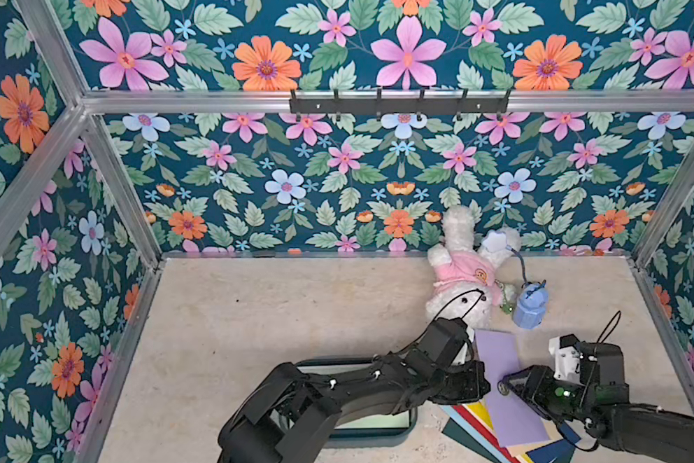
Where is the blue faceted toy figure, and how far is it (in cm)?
(533, 298), 103.0 cm
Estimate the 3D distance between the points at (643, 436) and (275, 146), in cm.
82.1
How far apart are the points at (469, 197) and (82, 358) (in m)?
0.87
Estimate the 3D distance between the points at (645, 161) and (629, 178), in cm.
4.5
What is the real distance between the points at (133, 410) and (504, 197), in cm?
88.7
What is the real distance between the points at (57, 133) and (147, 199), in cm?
27.1
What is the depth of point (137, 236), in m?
1.19
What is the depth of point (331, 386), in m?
0.59
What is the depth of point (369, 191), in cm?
113.3
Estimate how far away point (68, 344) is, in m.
0.96
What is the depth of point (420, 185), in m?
1.12
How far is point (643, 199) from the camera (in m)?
1.14
